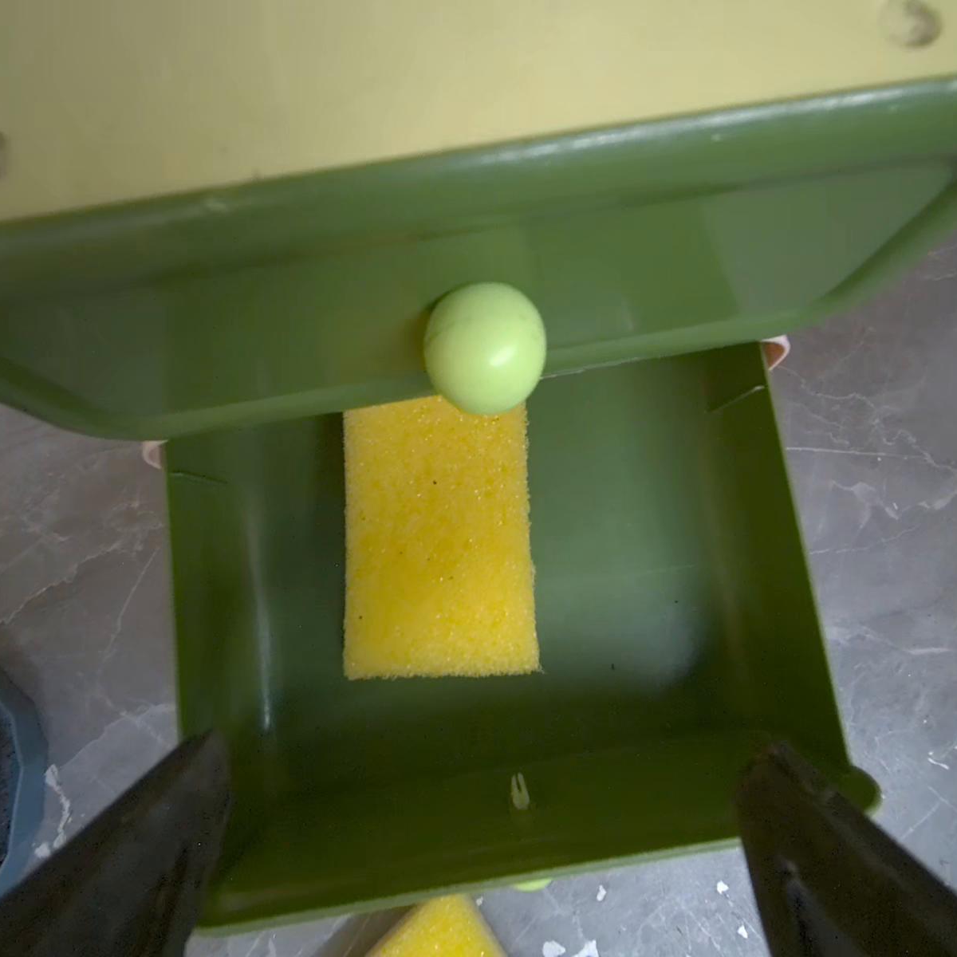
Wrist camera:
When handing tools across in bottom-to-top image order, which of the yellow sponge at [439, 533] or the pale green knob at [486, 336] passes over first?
the yellow sponge

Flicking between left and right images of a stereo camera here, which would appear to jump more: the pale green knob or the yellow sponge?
the pale green knob

